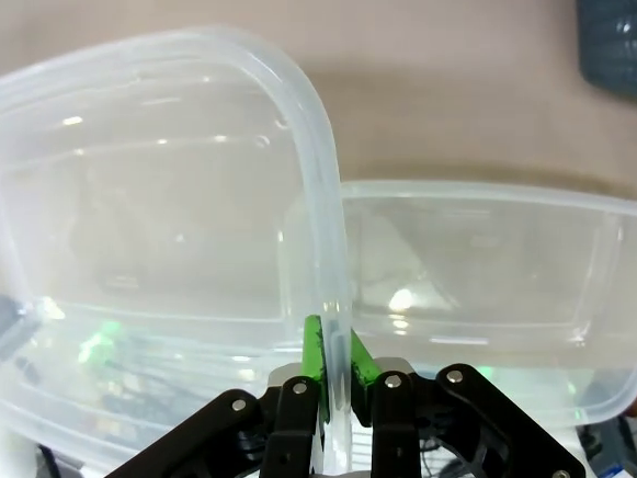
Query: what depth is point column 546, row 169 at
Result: approximately 0.308 meters
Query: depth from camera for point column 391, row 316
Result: approximately 0.391 meters
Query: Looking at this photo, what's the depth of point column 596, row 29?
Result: approximately 0.232 meters
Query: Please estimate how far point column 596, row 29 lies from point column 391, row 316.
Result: approximately 0.330 meters
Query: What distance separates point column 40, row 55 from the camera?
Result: approximately 0.347 meters
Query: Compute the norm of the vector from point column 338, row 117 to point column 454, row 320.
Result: approximately 0.226 meters
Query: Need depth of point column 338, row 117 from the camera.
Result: approximately 0.327 meters
